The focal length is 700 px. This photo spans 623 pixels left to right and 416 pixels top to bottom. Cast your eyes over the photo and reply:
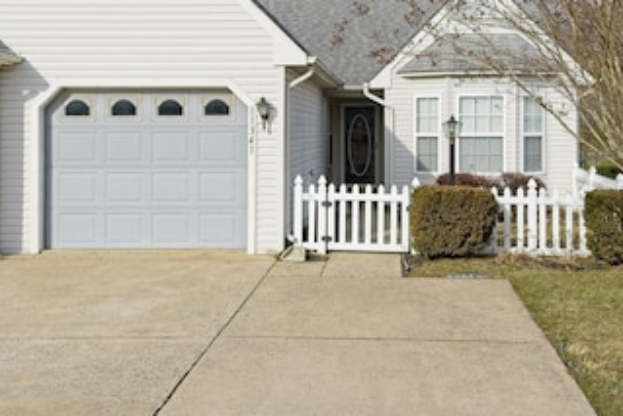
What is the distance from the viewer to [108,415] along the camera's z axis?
15.7ft

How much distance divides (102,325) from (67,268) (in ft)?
10.0

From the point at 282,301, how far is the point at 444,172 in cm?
694

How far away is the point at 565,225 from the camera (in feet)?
35.7

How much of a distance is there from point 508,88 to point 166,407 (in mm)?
10365

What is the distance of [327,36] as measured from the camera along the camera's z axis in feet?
51.8

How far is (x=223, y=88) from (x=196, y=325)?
4.71 meters

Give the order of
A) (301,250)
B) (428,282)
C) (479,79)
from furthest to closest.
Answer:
(479,79)
(301,250)
(428,282)

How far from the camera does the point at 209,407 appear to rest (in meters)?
4.87

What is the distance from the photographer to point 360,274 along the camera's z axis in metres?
9.26

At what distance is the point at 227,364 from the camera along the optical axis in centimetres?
574

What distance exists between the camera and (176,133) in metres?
10.7

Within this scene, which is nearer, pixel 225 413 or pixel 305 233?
pixel 225 413

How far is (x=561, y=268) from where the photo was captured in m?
9.32

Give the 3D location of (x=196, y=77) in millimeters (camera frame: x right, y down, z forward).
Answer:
(-1715, -1970, 10485)

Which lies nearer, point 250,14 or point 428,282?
point 428,282

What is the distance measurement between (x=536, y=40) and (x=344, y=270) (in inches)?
160

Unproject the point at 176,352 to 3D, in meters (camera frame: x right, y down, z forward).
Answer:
(-1.11, 1.19, 6.08)

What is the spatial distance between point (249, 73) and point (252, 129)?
851 mm

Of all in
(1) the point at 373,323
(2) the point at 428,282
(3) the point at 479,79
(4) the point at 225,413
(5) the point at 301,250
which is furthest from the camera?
(3) the point at 479,79

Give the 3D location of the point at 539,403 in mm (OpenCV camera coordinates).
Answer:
(1558, 1316, 4851)

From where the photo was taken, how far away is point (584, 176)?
37.9 ft

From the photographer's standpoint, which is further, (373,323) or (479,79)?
(479,79)
